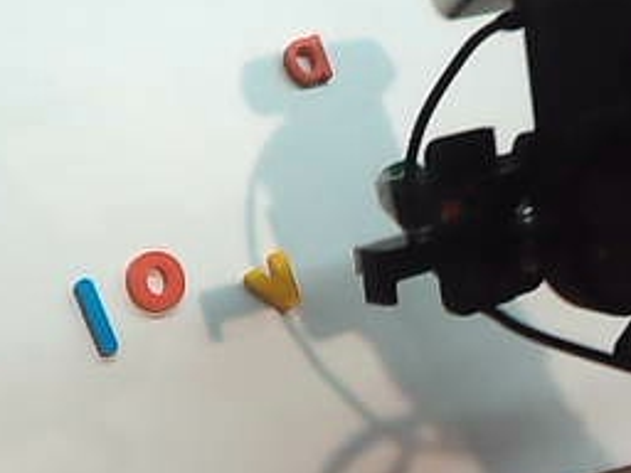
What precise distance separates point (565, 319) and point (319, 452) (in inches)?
5.79

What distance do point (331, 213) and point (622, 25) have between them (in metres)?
0.179

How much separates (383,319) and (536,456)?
9.0 centimetres

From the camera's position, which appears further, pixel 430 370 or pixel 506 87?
pixel 506 87

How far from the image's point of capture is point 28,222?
1.452ft

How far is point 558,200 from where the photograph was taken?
1.198 ft

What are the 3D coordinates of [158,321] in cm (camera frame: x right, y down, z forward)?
(-6.3, 3.5, 45.7)

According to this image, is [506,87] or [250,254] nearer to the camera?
[250,254]

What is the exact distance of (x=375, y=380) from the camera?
495 millimetres

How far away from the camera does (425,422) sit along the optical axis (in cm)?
50.1

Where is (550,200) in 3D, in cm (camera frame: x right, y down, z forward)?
(7.4, -1.2, 36.7)

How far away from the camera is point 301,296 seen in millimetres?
490

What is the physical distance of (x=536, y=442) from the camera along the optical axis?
0.524 m

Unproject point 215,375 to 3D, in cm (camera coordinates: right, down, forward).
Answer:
(-4.1, 5.6, 46.2)

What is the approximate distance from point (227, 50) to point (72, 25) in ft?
0.244

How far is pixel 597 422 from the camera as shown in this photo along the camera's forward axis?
21.33 inches

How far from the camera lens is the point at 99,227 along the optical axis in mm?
456

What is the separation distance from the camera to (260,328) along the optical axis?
477mm

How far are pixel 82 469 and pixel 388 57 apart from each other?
24.8 cm

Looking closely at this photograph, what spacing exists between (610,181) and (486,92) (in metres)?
0.228
